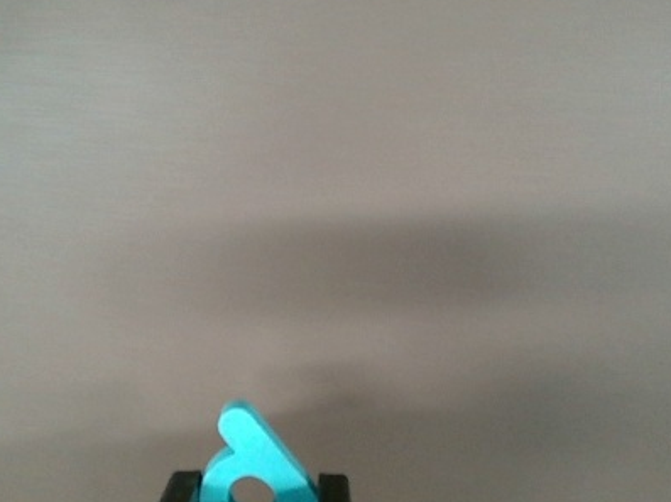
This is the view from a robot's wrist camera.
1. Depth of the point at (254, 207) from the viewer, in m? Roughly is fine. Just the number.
0.21
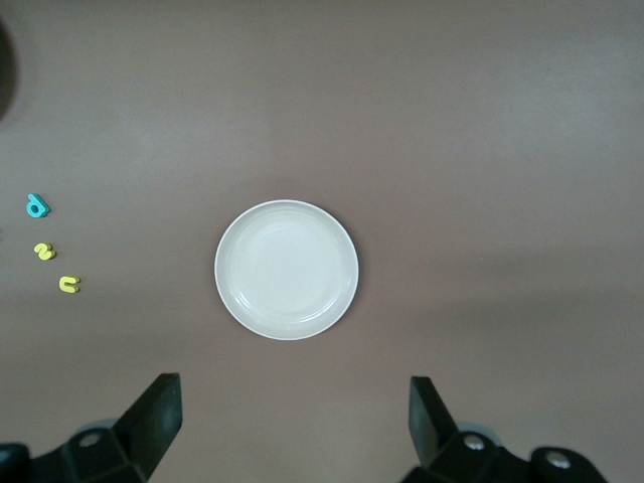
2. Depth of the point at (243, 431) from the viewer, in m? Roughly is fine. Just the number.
0.61
